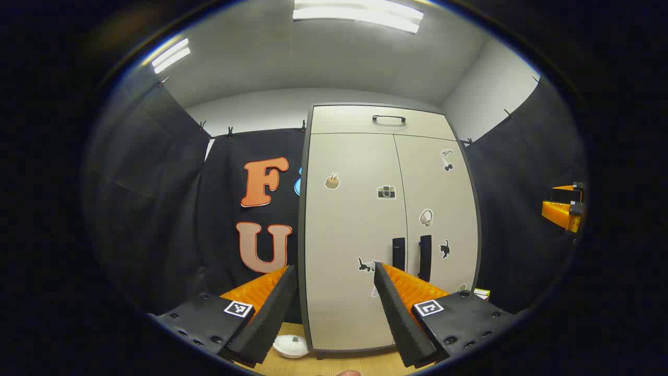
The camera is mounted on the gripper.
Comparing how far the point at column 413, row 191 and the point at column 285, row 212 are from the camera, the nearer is the point at column 413, row 191.
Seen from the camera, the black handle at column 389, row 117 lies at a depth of 53.0 cm.
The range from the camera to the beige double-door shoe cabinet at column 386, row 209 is 41.4 cm.
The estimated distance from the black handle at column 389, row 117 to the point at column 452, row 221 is 45.2 cm.
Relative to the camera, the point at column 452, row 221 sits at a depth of 38.0 cm.
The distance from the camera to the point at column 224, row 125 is 209.8 cm.
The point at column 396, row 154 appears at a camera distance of 47.0 cm.
